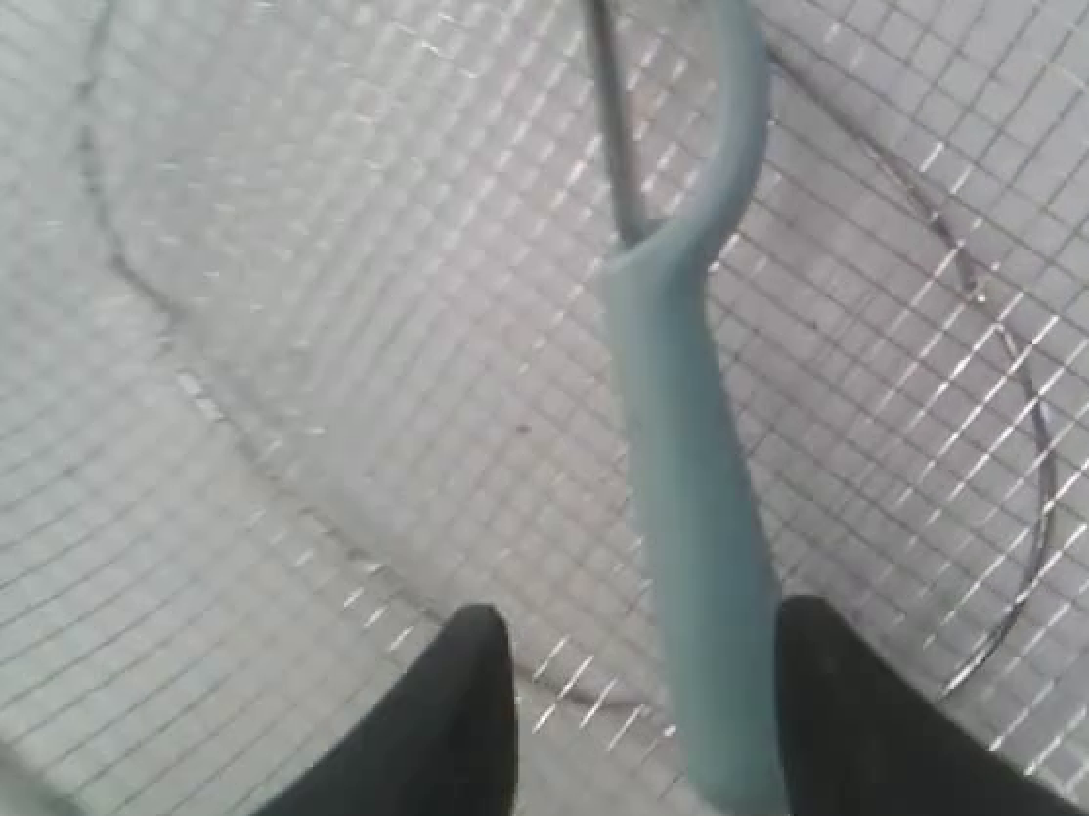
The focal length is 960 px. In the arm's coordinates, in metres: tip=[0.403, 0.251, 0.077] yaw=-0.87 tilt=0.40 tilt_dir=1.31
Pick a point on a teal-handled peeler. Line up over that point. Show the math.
Teal-handled peeler: pixel (687, 470)
Where the gripper would land: (674, 646)
Gap right in the picture ~ 0.002 m
Gap up in the picture ~ 0.027 m
Picture right, in the arm's axes = (cos(yaw), sin(yaw)) = (cos(-0.87), sin(-0.87)) = (0.645, -0.764)
Picture up, in the arm's axes = (-sin(yaw), cos(yaw)) = (0.764, 0.645)
Move = gap right * picture right + gap up * picture up = 0.002 * (0.645, -0.764) + 0.027 * (0.764, 0.645) = (0.022, 0.016) m
New position = tip + move = (0.403, 0.251) + (0.022, 0.016) = (0.425, 0.267) m
Distance to move = sqrt(0.022**2 + 0.016**2) = 0.027 m
Lined up already (within 0.02 m)? 0.027 >= 0.02, so no
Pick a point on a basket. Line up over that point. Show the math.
Basket: pixel (296, 296)
Where the gripper would land: (674, 646)
Gap right in the picture ~ -0.085 m
Gap up in the picture ~ 0.057 m
Picture right, in the arm's axes = (cos(yaw), sin(yaw)) = (cos(-0.87), sin(-0.87)) = (0.645, -0.764)
Picture up, in the arm's axes = (-sin(yaw), cos(yaw)) = (0.764, 0.645)
Move = gap right * picture right + gap up * picture up = -0.085 * (0.645, -0.764) + 0.057 * (0.764, 0.645) = (-0.011, 0.102) m
New position = tip + move = (0.403, 0.251) + (-0.011, 0.102) = (0.392, 0.353) m
Distance to move = sqrt((-0.011)**2 + 0.102**2) = 0.103 m
Lined up already (within 0.02 m)? 0.103 >= 0.02, so no
